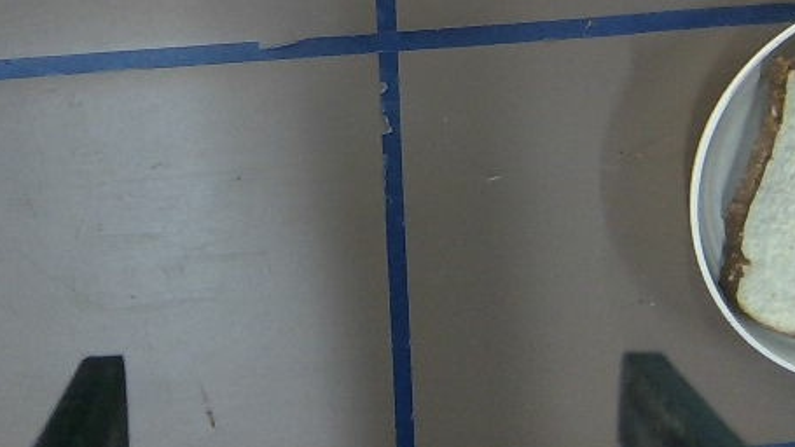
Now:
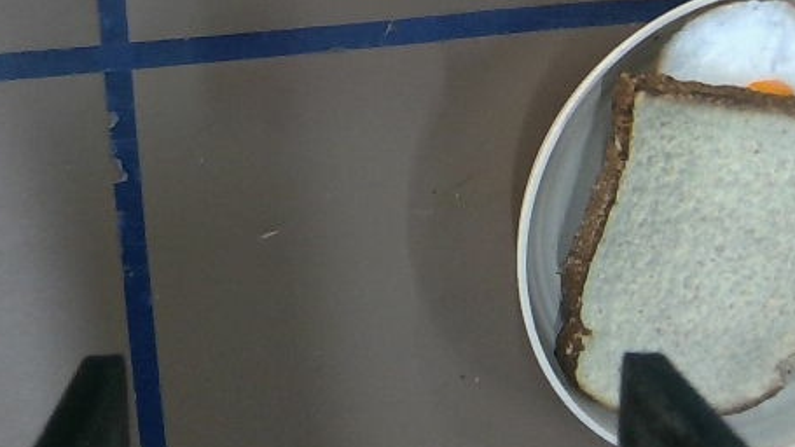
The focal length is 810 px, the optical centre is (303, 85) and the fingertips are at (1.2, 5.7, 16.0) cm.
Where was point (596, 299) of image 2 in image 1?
[754, 235]
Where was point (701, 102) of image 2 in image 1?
out of view
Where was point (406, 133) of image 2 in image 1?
[601, 105]
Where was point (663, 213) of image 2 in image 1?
out of view
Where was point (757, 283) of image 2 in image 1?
out of view
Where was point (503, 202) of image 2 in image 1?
[678, 161]
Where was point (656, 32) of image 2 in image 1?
out of view
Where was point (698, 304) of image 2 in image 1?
out of view
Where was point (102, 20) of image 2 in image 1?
[378, 15]
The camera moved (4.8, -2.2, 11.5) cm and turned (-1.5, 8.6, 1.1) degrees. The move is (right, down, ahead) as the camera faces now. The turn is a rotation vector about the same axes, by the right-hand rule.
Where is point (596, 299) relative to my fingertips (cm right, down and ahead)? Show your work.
Same point in image 1: (754, 235)
Lens distortion: small
With the camera's turn undone = (754, 235) rotated by (1.5, -8.6, -1.1) degrees = (607, 197)
Disparity in y = 197 - 299 = -102 px
Pixels from centre = 197 - 85 = 112 px
Depth = (focal length · move down - pixels from centre · move ahead) / disparity = (810 · (-2.2) - 112 · 11.5) / (-102) = (-1782 - 1288) / (-102) = -3070 / (-102) = 30.1 cm
Right of the camera = (x - centre x) · depth / focal length = (596 - 303) · 30.1 / 810 = 10.9 cm
Down from the camera = (y - centre y) · depth / focal length = (299 - 85) · 30.1 / 810 = 8.0 cm
From the fingertips = (right, down, depth) - fingertips = (10.9, 8.0, 30.1) - (1.2, 5.7, 16.0) = (9.7, 2.3, 14.1) cm
Is that point where the fingertips would close? no
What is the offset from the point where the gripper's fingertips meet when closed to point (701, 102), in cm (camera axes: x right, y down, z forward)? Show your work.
Same point in image 1: out of view, so can't triangulate
Estimated depth ≈ 28.0 cm
Right of the camera = (x - centre x) · depth / focal length = (701 - 303) · 28.0 / 810 = 13.8 cm
Down from the camera = (y - centre y) · depth / focal length = (102 - 85) · 28.0 / 810 = 0.6 cm
From the fingertips = (right, down, depth) - fingertips = (13.8, 0.6, 28.0) - (1.2, 5.7, 16.0) = (12.6, -5.1, 12.0) cm
Is that point where the fingertips would close? no
